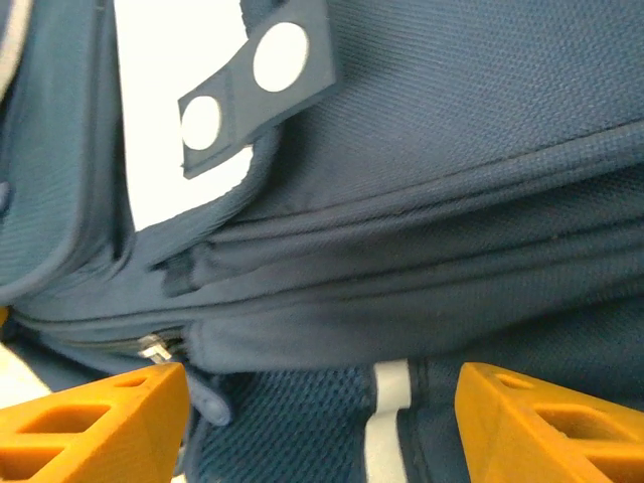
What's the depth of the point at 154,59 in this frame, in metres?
0.126
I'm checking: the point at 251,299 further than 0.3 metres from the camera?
No
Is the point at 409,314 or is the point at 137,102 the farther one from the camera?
point at 137,102
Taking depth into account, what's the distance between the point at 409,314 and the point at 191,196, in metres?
0.068
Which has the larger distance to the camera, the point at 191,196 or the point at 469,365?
point at 191,196
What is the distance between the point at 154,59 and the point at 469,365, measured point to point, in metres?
0.127
